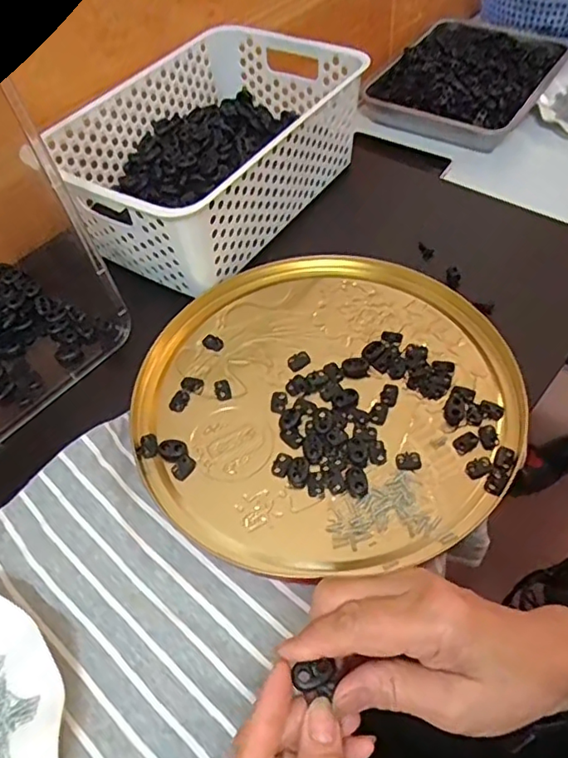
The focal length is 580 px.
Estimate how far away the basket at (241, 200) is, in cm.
59.3
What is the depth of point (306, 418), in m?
0.457
